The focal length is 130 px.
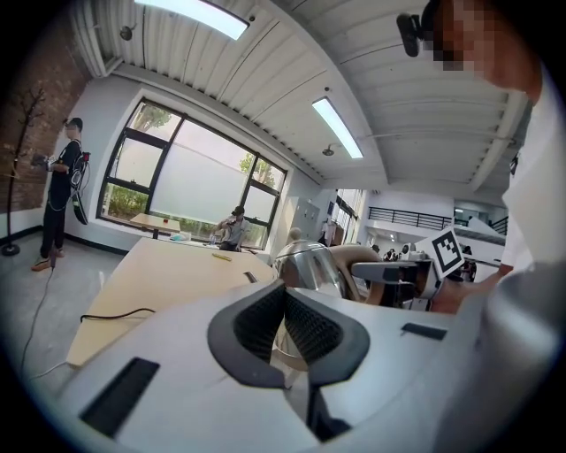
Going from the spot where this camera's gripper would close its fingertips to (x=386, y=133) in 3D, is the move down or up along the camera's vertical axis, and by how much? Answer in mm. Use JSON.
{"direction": "up", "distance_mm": 1422}

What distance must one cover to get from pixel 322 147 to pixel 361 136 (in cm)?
84.8

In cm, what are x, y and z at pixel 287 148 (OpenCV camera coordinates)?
(10.3, -176.0, 285.0)

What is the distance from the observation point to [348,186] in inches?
130.34

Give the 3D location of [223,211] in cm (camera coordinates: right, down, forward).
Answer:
(-124.5, -25.2, 262.3)

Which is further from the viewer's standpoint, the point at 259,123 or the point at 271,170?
the point at 271,170

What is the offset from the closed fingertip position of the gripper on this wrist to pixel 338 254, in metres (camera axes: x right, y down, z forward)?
(0.082, -0.003, 0.097)

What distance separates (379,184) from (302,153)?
6.587ft

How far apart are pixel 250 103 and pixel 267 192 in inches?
74.66

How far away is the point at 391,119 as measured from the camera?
122.0 cm

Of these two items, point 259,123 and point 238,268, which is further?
point 259,123

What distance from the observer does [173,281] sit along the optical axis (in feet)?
1.552

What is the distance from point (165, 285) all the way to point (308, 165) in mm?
3674

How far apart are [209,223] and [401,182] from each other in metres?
4.284

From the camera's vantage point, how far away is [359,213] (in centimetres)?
499.8

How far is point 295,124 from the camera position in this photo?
2020mm

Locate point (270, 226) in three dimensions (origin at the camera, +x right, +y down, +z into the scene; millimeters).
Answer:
(-335, 52, 3358)

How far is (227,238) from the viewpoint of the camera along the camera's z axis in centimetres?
226.9

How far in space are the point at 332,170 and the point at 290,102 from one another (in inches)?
82.79

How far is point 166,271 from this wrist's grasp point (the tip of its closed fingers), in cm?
74.2

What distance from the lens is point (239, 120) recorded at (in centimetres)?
202.3

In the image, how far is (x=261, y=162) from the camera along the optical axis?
294.9 cm

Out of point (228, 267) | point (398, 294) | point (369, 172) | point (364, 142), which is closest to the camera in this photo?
point (398, 294)

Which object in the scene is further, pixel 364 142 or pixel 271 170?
pixel 271 170

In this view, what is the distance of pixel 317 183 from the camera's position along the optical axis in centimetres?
387.6

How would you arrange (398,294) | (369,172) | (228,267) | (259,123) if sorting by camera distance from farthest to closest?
(369,172)
(259,123)
(228,267)
(398,294)

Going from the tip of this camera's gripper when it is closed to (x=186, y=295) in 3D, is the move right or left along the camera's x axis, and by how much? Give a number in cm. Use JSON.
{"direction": "left", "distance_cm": 39.8}
